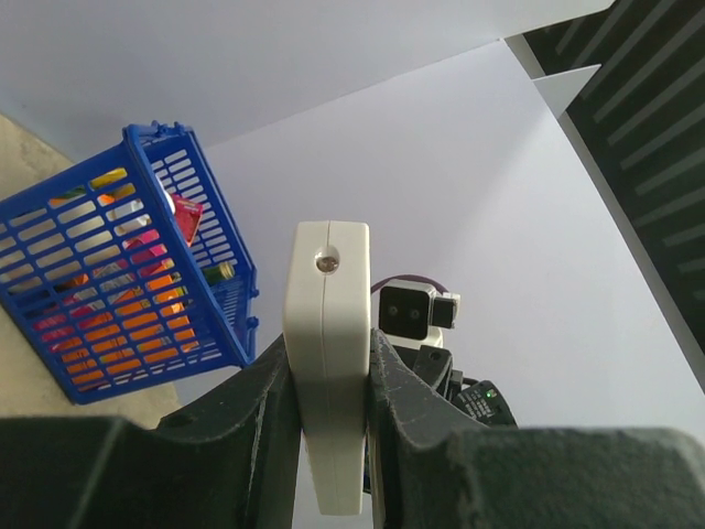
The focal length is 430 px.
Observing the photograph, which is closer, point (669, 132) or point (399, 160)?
point (399, 160)

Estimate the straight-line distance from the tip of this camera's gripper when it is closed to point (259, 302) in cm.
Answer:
71.9

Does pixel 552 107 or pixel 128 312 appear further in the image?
pixel 552 107

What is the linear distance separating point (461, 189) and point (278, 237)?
388mm

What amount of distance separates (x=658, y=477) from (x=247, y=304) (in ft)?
2.15

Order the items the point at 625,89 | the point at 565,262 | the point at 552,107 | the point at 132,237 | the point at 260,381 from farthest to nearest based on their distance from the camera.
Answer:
1. the point at 625,89
2. the point at 552,107
3. the point at 565,262
4. the point at 132,237
5. the point at 260,381

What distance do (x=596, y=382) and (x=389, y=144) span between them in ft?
2.04

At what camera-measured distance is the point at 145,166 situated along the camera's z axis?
39.7 centimetres

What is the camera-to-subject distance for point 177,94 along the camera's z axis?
722mm

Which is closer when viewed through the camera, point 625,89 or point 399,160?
point 399,160

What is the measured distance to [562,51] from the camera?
260.1 cm

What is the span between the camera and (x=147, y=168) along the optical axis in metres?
0.40

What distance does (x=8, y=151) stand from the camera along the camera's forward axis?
554mm

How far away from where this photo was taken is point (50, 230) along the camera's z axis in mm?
415

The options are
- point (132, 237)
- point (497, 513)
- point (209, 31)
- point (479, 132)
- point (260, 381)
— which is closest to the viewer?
point (497, 513)

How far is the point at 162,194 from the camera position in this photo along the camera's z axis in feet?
1.35

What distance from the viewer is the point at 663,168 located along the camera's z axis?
2.32m

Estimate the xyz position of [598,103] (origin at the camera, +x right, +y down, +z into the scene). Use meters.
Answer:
(1.454, -1.002, 2.582)

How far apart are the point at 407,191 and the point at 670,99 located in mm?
2127

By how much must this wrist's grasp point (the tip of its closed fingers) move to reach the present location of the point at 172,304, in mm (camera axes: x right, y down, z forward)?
(-192, 15, 309)

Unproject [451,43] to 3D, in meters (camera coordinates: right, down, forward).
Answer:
(0.193, -0.473, 0.899)

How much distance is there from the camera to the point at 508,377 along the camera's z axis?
81.2 centimetres

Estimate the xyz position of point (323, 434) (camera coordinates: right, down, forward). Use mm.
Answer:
(-11, 49, 125)

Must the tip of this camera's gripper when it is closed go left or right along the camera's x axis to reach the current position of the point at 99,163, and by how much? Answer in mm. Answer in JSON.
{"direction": "left", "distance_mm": 239}

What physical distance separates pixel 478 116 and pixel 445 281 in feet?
1.21

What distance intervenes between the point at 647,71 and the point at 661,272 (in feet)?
3.68

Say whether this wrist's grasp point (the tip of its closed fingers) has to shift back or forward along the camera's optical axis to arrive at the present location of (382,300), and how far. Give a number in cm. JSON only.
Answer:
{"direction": "forward", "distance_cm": 20.0}
